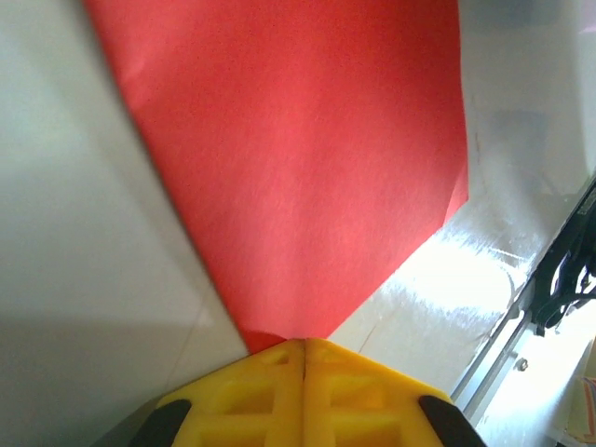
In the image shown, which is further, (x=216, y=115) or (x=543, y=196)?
(x=543, y=196)

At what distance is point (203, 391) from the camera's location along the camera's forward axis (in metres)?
0.067

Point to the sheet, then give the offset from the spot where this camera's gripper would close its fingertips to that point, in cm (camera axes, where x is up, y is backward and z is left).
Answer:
(307,168), offset (4.7, 1.2, 0.0)

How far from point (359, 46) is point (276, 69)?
0.083ft

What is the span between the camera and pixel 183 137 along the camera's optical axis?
61 mm

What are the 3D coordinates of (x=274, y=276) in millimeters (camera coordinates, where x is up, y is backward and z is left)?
(-12, -82, 5)

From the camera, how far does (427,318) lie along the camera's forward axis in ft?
0.472

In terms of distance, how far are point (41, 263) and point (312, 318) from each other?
0.062 meters

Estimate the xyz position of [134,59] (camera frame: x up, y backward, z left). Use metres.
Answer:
(0.024, -0.053, 0.024)

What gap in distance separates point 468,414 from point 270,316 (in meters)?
0.191

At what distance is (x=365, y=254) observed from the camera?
0.105 metres

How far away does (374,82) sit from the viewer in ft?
0.295

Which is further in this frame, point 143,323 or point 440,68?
point 440,68

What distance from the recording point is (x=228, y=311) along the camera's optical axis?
7.6 cm

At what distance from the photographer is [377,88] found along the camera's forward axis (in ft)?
0.299

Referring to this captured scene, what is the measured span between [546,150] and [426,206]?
0.124m

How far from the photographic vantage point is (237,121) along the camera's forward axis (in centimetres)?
6.7

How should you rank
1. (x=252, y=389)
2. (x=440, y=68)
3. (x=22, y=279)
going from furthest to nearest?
(x=440, y=68)
(x=252, y=389)
(x=22, y=279)
